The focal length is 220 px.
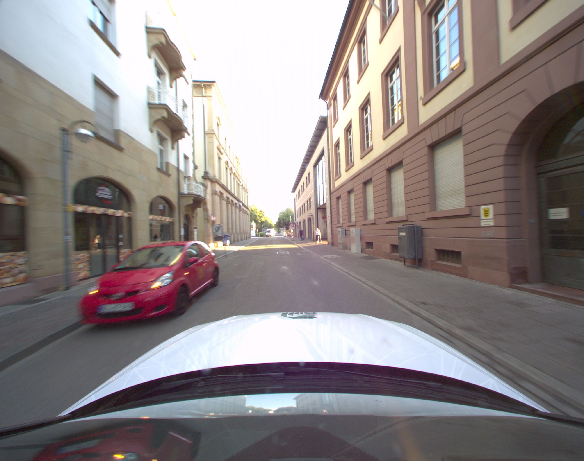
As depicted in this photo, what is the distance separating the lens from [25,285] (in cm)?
548

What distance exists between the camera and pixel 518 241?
4.87 meters

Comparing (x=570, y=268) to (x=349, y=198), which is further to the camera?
(x=349, y=198)

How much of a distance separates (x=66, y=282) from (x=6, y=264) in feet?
4.65

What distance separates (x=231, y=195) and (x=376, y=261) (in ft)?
89.0

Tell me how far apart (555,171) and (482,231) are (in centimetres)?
169

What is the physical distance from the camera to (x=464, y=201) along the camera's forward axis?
19.2 ft

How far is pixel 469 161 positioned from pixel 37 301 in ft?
37.3

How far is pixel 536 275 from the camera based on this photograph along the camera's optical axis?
4828 mm

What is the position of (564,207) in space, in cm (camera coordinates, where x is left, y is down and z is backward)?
(-649, -52, -528)

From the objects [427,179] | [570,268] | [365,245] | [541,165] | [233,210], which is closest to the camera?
[570,268]

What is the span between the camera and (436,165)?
712cm

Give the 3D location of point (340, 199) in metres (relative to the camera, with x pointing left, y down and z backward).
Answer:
(-3.53, -2.33, -17.51)

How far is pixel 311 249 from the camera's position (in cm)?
1770

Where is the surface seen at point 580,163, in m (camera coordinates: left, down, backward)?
(-5.33, -1.23, -4.11)

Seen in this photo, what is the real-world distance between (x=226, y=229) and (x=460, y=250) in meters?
25.9

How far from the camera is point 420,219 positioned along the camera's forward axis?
7619 mm

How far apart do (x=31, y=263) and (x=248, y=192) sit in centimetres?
5103

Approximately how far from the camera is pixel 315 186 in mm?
27761

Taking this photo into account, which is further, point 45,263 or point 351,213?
point 351,213

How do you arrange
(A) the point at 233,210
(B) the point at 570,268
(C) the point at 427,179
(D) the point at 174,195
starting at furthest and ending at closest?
1. (A) the point at 233,210
2. (D) the point at 174,195
3. (C) the point at 427,179
4. (B) the point at 570,268

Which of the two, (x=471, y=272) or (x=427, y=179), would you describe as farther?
(x=427, y=179)

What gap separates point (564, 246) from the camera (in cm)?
439
